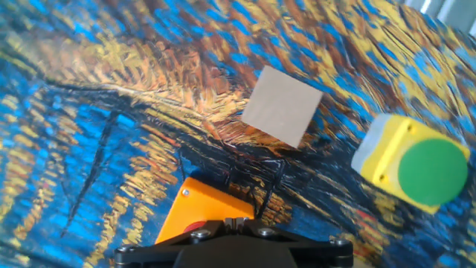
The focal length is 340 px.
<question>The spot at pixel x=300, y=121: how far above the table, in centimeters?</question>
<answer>roughly 5.8 cm</answer>
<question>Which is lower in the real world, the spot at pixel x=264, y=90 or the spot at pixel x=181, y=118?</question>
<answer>the spot at pixel x=181, y=118</answer>
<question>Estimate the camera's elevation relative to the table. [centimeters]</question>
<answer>roughly 37.2 cm</answer>
